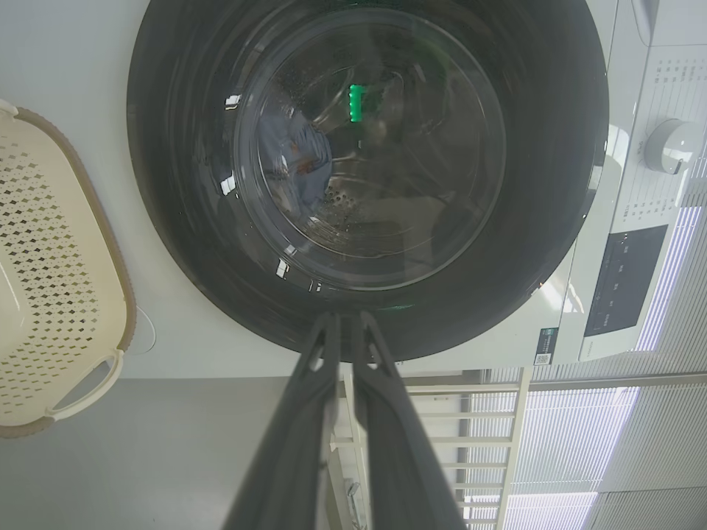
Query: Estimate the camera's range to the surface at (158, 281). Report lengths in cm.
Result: 48.4cm
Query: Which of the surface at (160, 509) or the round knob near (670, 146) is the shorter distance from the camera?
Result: the round knob near (670, 146)
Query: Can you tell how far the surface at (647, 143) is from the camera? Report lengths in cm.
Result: 37.6cm
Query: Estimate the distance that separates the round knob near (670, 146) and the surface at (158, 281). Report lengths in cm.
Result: 62.5cm
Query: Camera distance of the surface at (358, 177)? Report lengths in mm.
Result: 438mm
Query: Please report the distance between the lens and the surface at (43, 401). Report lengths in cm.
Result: 35.1cm
